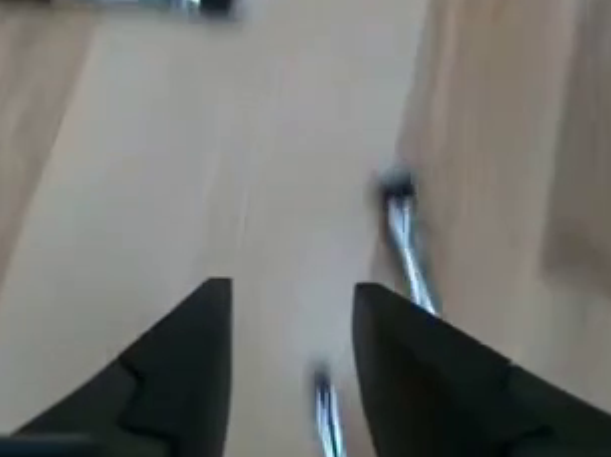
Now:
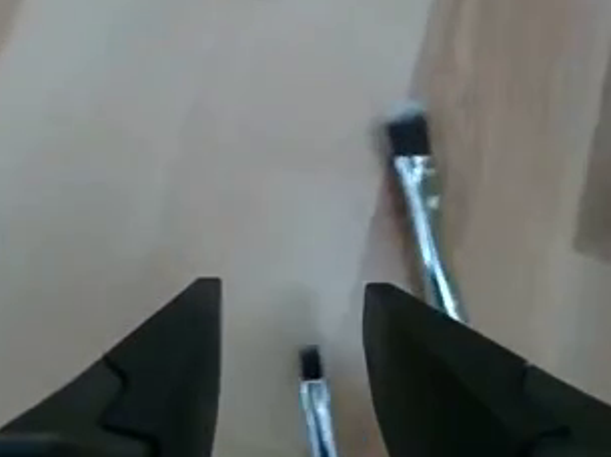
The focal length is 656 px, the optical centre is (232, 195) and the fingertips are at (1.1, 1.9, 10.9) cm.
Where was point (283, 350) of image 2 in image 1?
[300, 371]
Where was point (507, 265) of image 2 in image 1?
[484, 294]
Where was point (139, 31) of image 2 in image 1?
[171, 114]
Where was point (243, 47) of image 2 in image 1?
[256, 124]
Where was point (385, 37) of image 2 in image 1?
[374, 110]
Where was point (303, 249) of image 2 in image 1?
[313, 287]
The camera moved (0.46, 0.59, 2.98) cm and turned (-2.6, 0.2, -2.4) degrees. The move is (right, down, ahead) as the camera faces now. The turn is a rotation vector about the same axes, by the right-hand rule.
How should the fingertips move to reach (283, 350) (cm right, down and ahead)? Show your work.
Match in image 1: (300, 371)
Lens distortion: small
Without the rotation = (300, 371) rotated by (2.6, -0.2, 2.4) degrees = (290, 342)
Parallax in y = 342 - 350 = -8 px, too small to triangulate
Depth: about 13.2 cm
Right of the camera = (x - centre x) * depth / focal length = (283 - 232) * 13.2 / 656 = 1.0 cm
Down from the camera = (y - centre y) * depth / focal length = (350 - 195) * 13.2 / 656 = 3.1 cm
Offset = (right, down, depth) - fingertips = (1.0, 3.1, 13.2) - (1.1, 1.9, 10.9) = (-0.1, 1.2, 2.3) cm
Would closing now pinch that exact spot? no
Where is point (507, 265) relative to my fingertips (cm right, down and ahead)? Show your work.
Match in image 1: (484, 294)
Lens distortion: small
Without the rotation = (484, 294) rotated by (2.6, -0.2, 2.4) degrees = (476, 274)
Parallax in x = 476 - 507 = -31 px
Pixels from centre = 476 - 232 = 244 px
Depth = (focal length * move right - pixels from centre * move ahead) / parallax = (656 * 0.46 - 244 * 2.98) / (-31) = (301.76 - 727.12) / (-31) = -425.36 / (-31) = 13.7 cm
Right of the camera = (x - centre x) * depth / focal length = (507 - 232) * 13.7 / 656 = 5.7 cm
Down from the camera = (y - centre y) * depth / focal length = (265 - 195) * 13.7 / 656 = 1.5 cm
Offset = (right, down, depth) - fingertips = (5.7, 1.5, 13.7) - (1.1, 1.9, 10.9) = (4.6, -0.4, 2.8) cm
Would closing now pinch that exact spot? no
